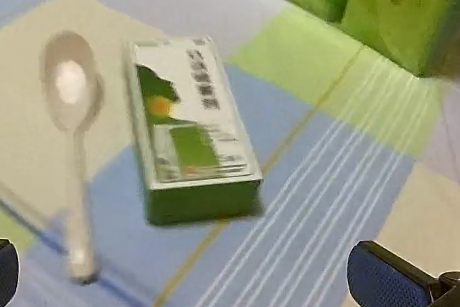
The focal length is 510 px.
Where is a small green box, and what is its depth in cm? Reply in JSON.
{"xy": [197, 160], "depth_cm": 24.9}
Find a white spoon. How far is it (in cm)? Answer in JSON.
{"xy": [69, 80], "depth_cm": 32.4}
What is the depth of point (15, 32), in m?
0.35
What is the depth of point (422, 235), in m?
0.27
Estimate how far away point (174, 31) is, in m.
0.37
